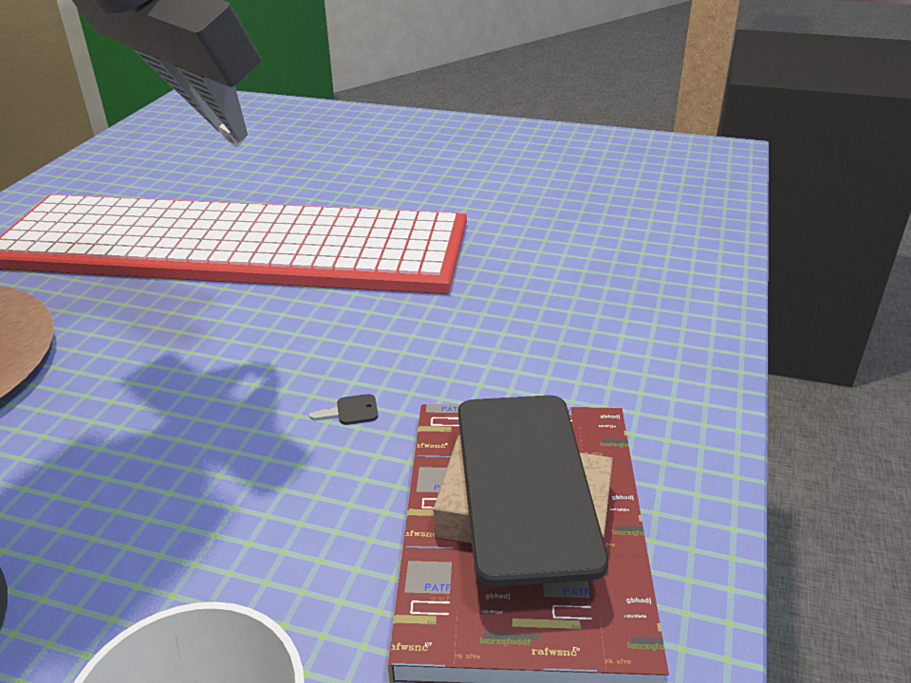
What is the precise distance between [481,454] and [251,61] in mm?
256

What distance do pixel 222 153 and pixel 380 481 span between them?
1.912 ft

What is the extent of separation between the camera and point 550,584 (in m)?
0.450

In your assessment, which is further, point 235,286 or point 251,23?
point 251,23

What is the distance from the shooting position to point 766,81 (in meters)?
1.367

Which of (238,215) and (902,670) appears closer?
(238,215)

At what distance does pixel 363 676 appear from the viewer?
16.79 inches

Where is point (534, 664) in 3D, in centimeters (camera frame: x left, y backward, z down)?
(-3.9, -41.2, 15.9)

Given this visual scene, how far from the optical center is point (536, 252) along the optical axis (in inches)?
30.61

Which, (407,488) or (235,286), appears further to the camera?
(235,286)

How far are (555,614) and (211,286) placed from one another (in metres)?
0.445

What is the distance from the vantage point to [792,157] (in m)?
1.406

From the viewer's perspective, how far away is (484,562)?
0.423m

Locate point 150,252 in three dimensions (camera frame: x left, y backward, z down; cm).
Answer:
(27.6, -75.9, -8.0)

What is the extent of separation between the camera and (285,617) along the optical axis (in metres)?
0.456

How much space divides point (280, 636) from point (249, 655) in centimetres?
3.1

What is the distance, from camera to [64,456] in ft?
1.845
